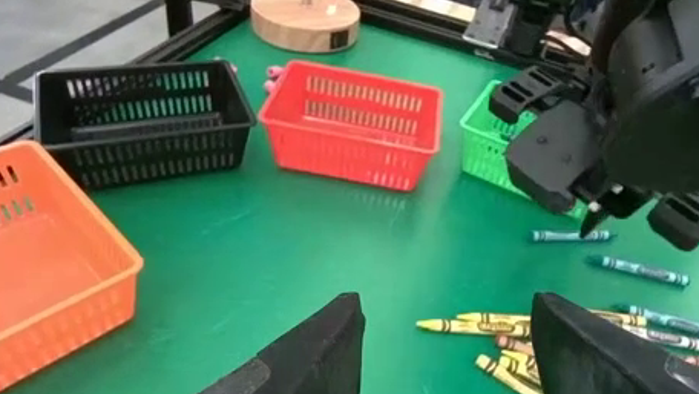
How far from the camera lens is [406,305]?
36.1cm

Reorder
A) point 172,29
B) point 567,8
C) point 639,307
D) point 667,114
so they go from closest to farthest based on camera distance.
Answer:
point 667,114
point 639,307
point 567,8
point 172,29

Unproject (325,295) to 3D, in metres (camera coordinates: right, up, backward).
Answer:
(-0.017, -0.072, -0.362)

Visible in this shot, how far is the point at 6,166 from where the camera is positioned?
36.1 cm

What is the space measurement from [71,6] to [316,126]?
2161 mm

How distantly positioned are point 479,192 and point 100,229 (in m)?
0.318

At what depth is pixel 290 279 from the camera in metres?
0.370

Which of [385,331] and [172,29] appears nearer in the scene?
[385,331]

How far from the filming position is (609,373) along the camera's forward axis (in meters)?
0.068

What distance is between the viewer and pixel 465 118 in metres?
0.465

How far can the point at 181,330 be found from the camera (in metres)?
0.330

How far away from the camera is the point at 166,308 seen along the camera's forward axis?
34.2 centimetres

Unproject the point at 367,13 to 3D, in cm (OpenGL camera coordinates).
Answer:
(2.7, 25.7, -71.7)

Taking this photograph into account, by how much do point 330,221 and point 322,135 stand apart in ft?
0.234

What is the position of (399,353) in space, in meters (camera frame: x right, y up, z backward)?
(0.034, -0.106, -0.331)

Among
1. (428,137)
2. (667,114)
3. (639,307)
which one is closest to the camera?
(667,114)

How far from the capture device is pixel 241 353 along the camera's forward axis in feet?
1.052

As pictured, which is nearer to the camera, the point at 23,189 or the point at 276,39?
the point at 23,189

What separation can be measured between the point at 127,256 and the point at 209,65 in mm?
240

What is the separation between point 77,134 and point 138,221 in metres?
0.116

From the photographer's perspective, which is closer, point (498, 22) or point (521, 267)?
point (521, 267)

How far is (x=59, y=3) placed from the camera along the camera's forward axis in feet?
7.327

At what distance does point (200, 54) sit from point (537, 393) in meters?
0.495
